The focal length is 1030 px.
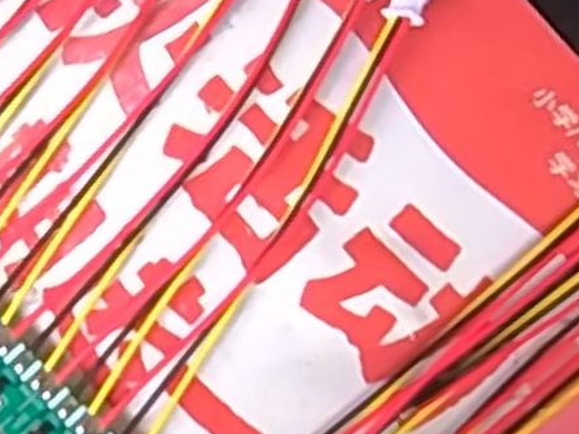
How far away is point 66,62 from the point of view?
0.147 meters

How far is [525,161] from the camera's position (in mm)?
148

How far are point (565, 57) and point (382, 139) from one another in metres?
0.030

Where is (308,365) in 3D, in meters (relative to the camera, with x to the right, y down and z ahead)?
(0.003, 0.020, 0.136)

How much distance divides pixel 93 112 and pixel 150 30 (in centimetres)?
1.4

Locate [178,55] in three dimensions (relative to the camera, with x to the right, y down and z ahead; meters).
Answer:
(-0.016, -0.023, 0.146)

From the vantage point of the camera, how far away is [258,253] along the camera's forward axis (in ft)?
0.462

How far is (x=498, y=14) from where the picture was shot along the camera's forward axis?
0.502 feet

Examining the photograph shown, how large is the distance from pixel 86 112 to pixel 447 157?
0.051 meters

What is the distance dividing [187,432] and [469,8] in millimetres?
74

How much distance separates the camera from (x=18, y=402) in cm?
13.1

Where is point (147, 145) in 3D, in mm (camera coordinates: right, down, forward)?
(-20, -10, 143)

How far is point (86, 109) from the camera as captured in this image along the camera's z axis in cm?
14.4

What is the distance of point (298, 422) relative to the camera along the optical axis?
0.433 ft

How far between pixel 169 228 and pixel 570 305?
0.183 ft

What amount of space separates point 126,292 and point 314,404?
30 millimetres

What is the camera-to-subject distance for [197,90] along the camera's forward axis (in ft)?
0.473

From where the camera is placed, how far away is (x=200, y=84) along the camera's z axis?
0.144 metres
